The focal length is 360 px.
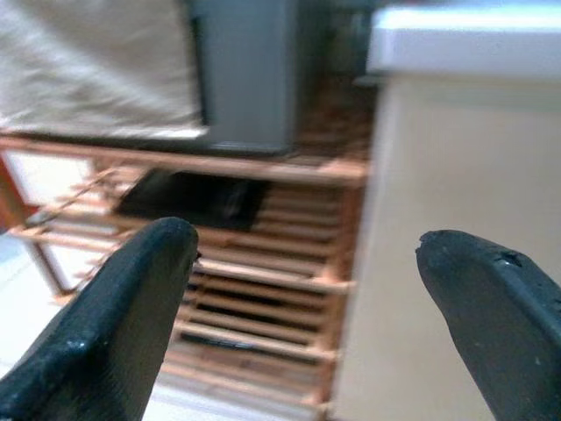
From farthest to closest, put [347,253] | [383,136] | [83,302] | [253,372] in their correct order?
1. [253,372]
2. [347,253]
3. [383,136]
4. [83,302]

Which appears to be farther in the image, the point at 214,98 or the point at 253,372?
the point at 253,372

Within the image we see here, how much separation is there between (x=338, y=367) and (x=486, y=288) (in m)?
0.695

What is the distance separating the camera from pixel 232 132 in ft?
1.504

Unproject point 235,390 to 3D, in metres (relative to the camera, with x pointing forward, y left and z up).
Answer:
(0.870, 0.114, -0.451)

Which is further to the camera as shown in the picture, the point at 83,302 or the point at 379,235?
the point at 379,235

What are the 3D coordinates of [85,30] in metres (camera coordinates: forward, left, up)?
(0.387, 0.214, 0.192)

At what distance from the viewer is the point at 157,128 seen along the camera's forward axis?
45.2 cm

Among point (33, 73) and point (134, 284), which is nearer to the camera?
point (134, 284)

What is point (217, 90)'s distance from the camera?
1.398 ft

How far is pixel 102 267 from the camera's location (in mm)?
71

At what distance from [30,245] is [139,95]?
1.911 ft

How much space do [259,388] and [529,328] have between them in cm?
83.5

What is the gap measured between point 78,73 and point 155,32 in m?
0.113

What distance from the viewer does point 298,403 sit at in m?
0.799

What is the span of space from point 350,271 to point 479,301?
458 millimetres

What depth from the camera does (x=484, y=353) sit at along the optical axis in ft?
0.254

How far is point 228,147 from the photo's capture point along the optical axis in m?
0.470

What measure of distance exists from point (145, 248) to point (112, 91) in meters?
0.419

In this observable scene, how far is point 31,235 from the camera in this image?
2.445 ft

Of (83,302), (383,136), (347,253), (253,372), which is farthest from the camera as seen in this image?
(253,372)

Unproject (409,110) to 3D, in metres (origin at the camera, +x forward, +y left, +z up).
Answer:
(0.353, -0.127, 0.096)

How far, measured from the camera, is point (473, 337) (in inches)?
3.16
